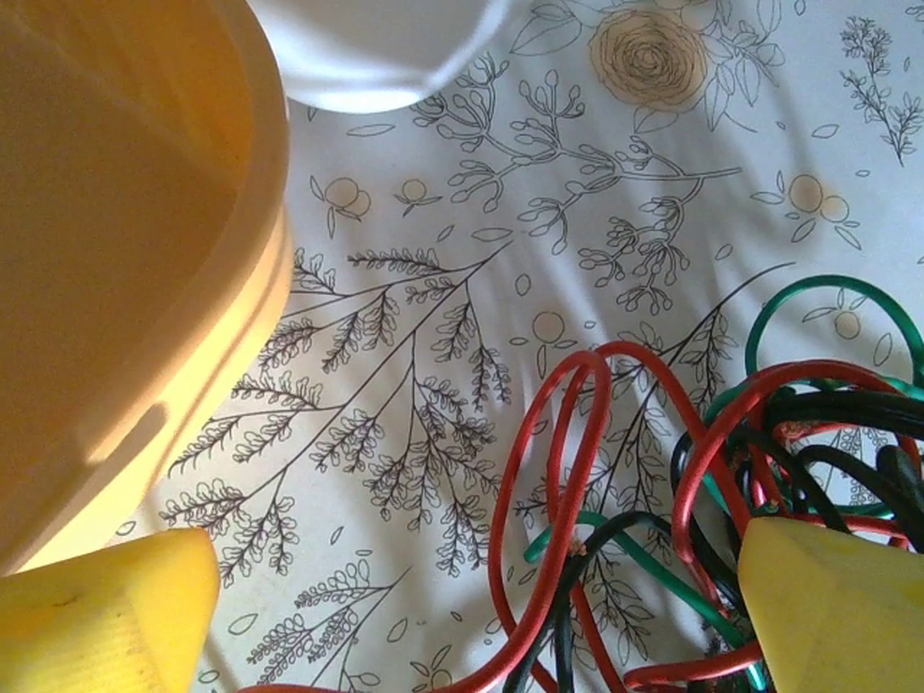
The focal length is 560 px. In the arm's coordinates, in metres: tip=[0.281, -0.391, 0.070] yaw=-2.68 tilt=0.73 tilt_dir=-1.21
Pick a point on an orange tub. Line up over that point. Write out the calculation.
Orange tub: at (146, 244)
Going straight down, the gripper lands at: (459, 537)
Offset right in the image ≈ -0.082 m
Offset up in the image ≈ 0.075 m
Image right, in the arm's axes = (cos(yaw), sin(yaw)) = (cos(-2.68), sin(-2.68)) = (-0.895, -0.445)
Image up, in the arm's axes = (-sin(yaw), cos(yaw)) = (0.445, -0.895)
Move = offset right × image right + offset up × image up = -0.082 × (-0.895, -0.445) + 0.075 × (0.445, -0.895) = (0.107, -0.031) m
Target = tip + move = (0.281, -0.391) + (0.107, -0.031) = (0.388, -0.422) m
Length of the move = √(0.107² + (-0.031)²) = 0.111 m
Lined up to begin with (within 0.02 m)? 0.111 ≥ 0.02, so no
